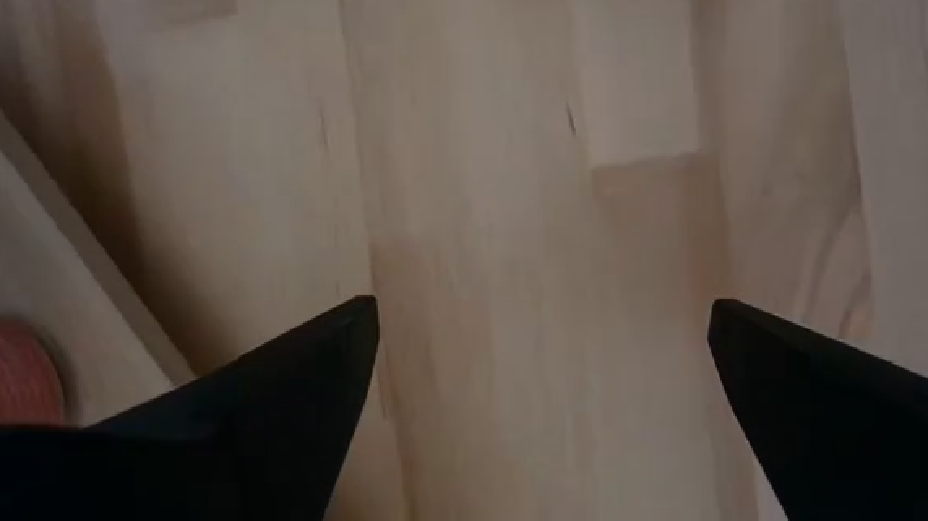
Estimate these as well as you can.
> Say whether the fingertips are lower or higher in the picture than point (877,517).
higher
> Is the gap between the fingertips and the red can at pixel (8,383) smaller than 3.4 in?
no
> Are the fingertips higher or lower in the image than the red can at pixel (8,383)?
higher
